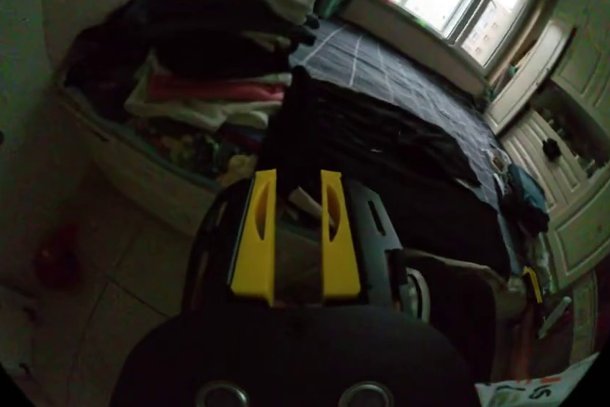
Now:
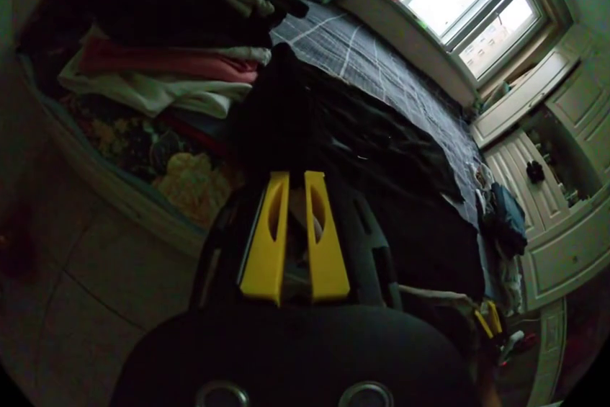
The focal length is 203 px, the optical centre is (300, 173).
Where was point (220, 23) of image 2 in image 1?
[253, 58]
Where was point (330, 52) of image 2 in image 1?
[338, 65]
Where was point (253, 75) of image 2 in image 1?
[281, 94]
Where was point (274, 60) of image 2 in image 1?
[294, 81]
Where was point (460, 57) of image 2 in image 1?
[463, 47]
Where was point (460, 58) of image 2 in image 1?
[463, 49]
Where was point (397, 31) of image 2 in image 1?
[399, 33]
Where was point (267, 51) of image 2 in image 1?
[289, 75]
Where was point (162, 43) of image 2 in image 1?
[214, 77]
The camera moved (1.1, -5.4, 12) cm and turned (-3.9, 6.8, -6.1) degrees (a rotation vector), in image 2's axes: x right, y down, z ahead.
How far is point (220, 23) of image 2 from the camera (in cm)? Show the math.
Same point in image 1: (253, 58)
Lens distortion: too large to triangulate
Depth by eye: about 29.4 cm
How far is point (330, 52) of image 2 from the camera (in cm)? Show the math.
Same point in image 1: (338, 65)
Lens distortion: too large to triangulate
Depth by eye: about 90.4 cm
